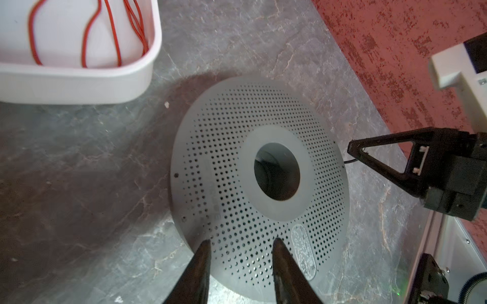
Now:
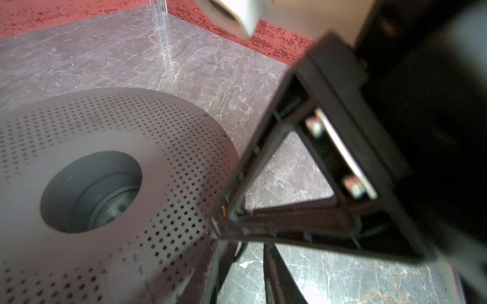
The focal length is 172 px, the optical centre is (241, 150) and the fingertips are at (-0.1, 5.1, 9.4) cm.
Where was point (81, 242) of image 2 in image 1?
[277, 206]
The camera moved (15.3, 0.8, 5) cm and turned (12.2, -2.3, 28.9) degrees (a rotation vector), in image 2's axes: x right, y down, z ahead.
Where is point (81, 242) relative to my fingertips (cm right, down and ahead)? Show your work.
In image 1: (277, 206)
Lens distortion: small
Corrected for the turn = (277, 206) rotated by (-12.2, 2.3, -28.9) degrees = (322, 220)
Shift in x = 322 - 81 = 241 px
Pixels from centre = 322 - 241 = 81 px
Depth = (focal length * move right - pixels from centre * move ahead) / shift = (172 * 15.3 - 81 * 5) / 241 = (2631.6 - 405) / 241 = 2226.6 / 241 = 9.2 cm
Right of the camera: about -8.6 cm
Down from the camera: about 4.6 cm
Offset = (right, down, depth) - fingertips = (-8.6, 4.6, 9.2) - (-0.1, 5.1, 9.4) = (-8.5, -0.5, -0.2) cm
If I closed now, would that point be between the fingertips? no
